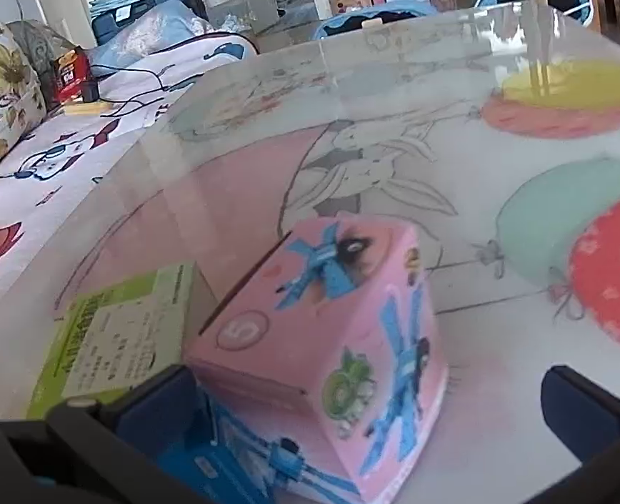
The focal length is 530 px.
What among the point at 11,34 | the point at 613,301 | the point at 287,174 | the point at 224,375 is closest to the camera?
the point at 224,375

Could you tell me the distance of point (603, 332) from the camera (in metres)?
0.176

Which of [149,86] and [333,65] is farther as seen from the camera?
[149,86]

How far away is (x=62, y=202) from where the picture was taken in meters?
0.735

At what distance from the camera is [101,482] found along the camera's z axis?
6.9 cm

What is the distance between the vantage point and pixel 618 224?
22.2 centimetres

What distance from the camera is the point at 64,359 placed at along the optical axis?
7.17 inches

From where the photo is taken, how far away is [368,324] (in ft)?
0.430

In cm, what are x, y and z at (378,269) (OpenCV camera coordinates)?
(1.8, 0.4, 13.8)

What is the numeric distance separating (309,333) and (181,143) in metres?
0.440

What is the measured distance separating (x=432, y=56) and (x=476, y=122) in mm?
216

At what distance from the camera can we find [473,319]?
0.205m

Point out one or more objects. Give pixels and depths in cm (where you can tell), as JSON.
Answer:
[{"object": "pink box", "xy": [332, 345], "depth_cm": 12.0}, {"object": "glass table", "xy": [589, 116]}, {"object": "blue box", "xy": [225, 467], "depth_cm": 13.6}, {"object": "green box", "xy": [118, 338], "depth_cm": 18.3}]

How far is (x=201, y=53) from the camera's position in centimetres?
143.2

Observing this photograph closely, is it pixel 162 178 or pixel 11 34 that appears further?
pixel 11 34

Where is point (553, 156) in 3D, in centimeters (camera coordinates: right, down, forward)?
(14.5, -5.8, 29.3)

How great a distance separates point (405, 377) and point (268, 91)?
1.646 ft

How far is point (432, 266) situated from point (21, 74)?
1.374 meters
